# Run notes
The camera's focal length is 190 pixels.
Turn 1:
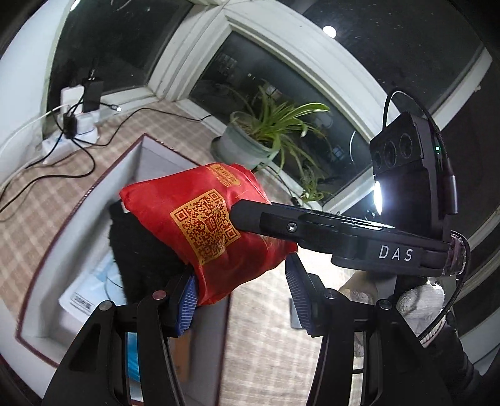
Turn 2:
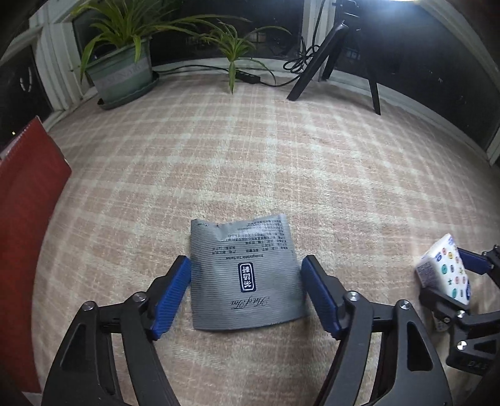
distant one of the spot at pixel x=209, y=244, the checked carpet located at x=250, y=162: checked carpet located at x=250, y=162
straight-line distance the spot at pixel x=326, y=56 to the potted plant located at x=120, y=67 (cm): 34.1
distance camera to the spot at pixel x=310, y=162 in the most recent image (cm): 17.7
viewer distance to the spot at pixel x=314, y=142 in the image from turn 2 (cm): 19.5
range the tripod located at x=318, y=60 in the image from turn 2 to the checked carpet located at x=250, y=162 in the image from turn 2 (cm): 19.8
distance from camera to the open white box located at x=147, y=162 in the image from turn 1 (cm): 27.6
